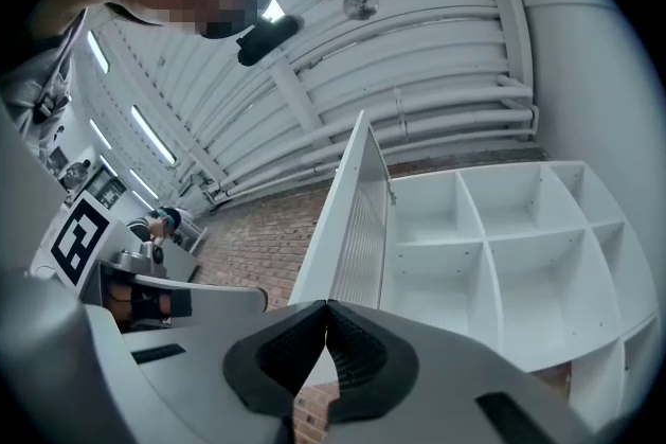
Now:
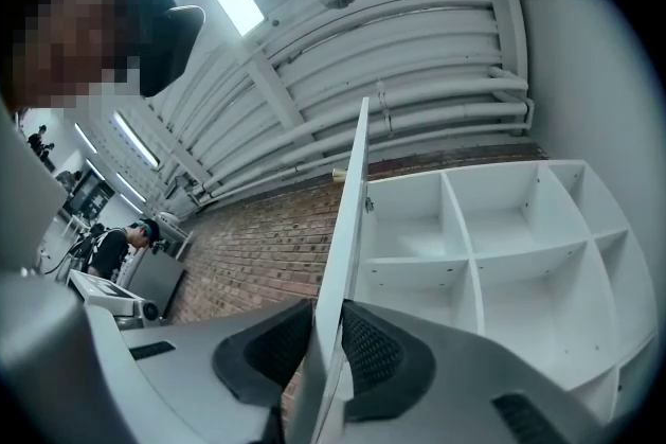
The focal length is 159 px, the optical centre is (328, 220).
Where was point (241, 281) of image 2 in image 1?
[260, 274]
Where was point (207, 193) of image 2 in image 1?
[222, 191]
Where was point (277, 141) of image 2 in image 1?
[298, 142]
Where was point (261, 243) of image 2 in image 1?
[279, 238]
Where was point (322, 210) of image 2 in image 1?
hidden
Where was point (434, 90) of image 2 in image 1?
[447, 98]
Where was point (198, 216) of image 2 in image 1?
[212, 214]
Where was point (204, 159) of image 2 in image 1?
[221, 159]
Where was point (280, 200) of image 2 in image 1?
[297, 199]
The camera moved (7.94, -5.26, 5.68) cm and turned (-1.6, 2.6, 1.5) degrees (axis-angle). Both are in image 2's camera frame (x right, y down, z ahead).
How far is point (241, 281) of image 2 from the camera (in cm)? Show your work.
Match in image 1: (260, 274)
Lens distortion: too large to triangulate
Estimated depth: about 101.3 cm
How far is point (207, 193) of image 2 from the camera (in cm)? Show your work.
Match in image 1: (222, 191)
Lens distortion: too large to triangulate
Estimated depth: about 203.4 cm
